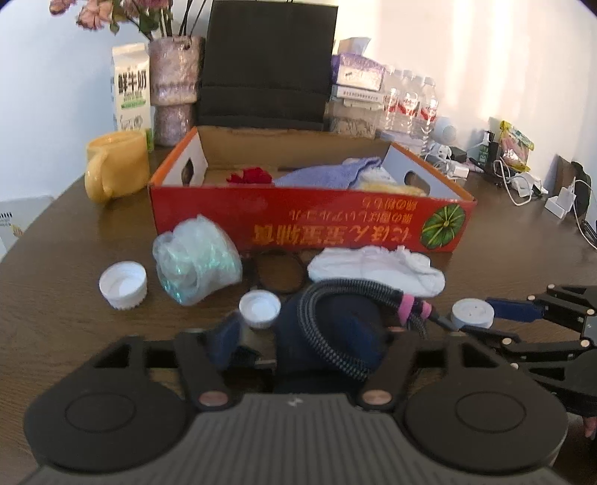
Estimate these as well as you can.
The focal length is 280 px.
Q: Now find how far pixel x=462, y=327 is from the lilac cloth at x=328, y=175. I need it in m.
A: 0.213 meters
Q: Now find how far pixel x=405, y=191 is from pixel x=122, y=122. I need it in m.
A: 0.508 meters
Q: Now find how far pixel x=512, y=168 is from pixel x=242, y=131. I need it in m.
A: 0.868 meters
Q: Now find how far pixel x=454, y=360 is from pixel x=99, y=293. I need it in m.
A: 0.251 meters
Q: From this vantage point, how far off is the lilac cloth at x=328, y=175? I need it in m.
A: 0.309 meters
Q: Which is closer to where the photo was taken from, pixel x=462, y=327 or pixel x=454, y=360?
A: Pixel x=454, y=360
